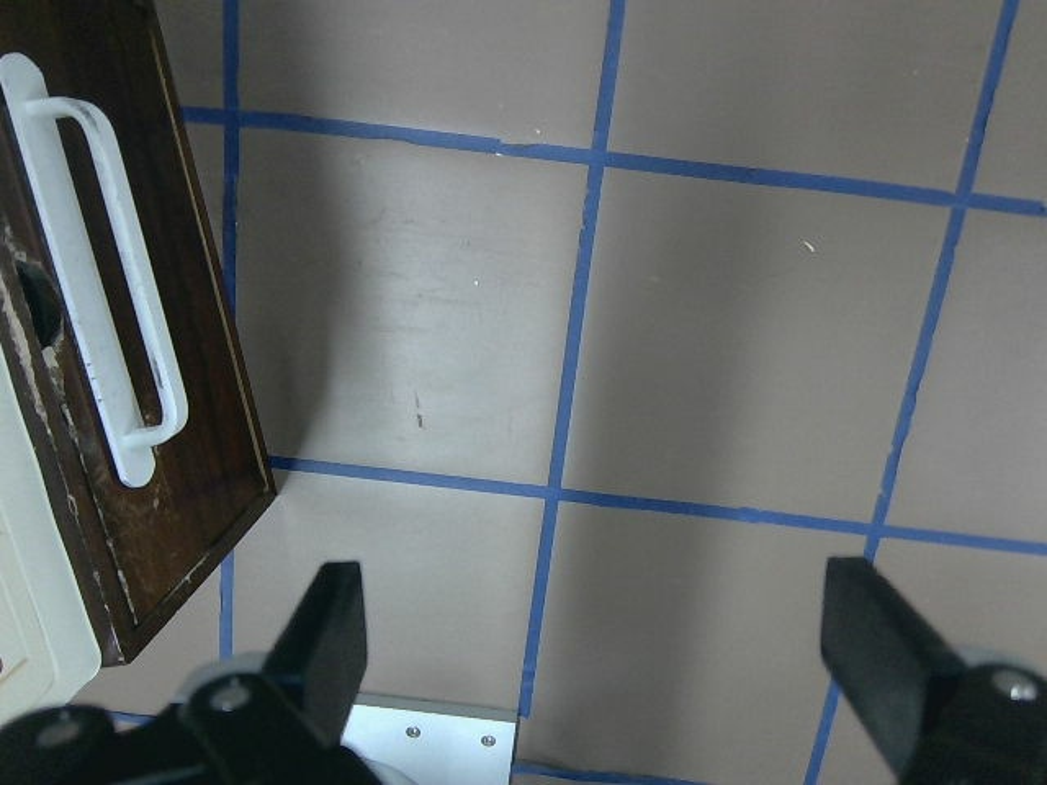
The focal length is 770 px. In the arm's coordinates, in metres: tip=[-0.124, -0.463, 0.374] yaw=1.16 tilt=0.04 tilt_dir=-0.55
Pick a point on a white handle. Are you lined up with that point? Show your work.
White handle: at (35, 113)
Where the gripper would land: (568, 311)
Gap right in the image ~ -0.234 m
Gap up in the image ~ 0.116 m
Image right, in the arm's axes = (cos(yaw), sin(yaw)) = (cos(1.16), sin(1.16)) = (0.399, 0.917)
Image up, in the arm's axes = (-sin(yaw), cos(yaw)) = (-0.917, 0.399)
Move = gap right * image right + gap up * image up = -0.234 * (0.399, 0.917) + 0.116 * (-0.917, 0.399) = (-0.200, -0.168) m
Target = tip + move = (-0.124, -0.463) + (-0.200, -0.168) = (-0.324, -0.631) m
Distance to move = sqrt((-0.200)**2 + (-0.168)**2) = 0.261 m
Lined up (within 0.02 m)? 0.261 >= 0.02, so no
